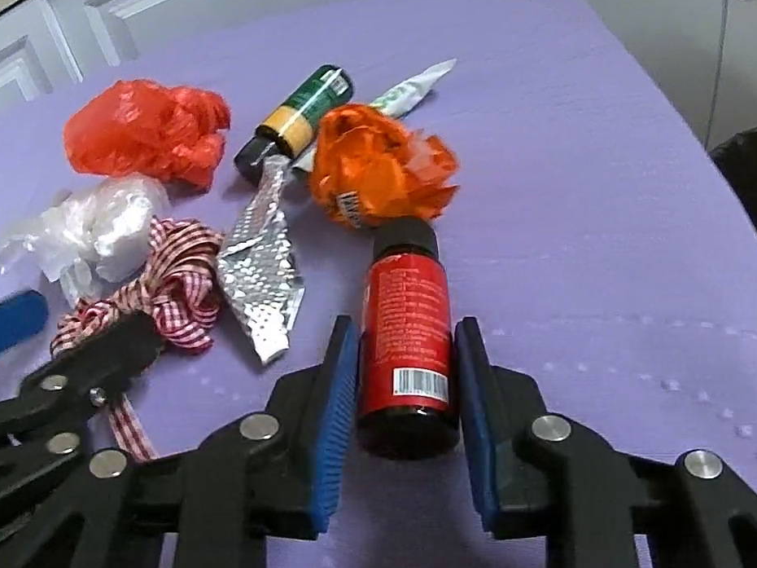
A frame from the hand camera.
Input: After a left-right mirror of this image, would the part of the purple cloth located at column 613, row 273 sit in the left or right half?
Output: left
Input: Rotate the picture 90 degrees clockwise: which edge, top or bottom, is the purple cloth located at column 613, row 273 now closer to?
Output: bottom
